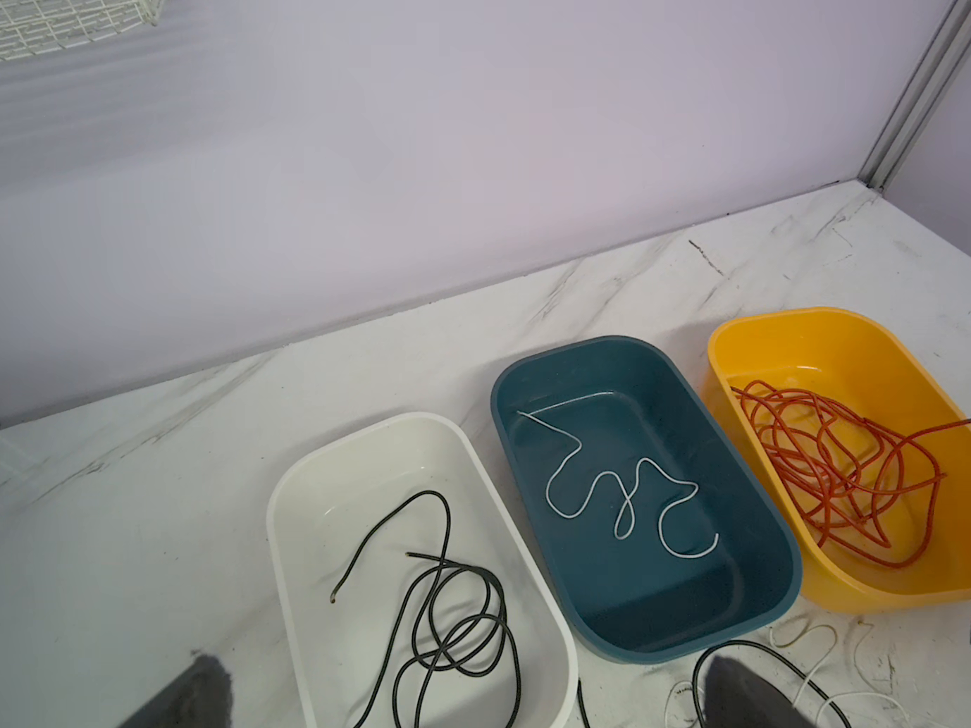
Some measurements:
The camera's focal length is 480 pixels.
Input: With the white tray at (345, 485) as the goal, is the required motion of the blue tray at (650, 606) to the left or to the right in the image?
Output: left
Input: As seen in the frame, should the blue tray at (650, 606) be carried up or down to reach the white tray at (345, 485)?
Output: up
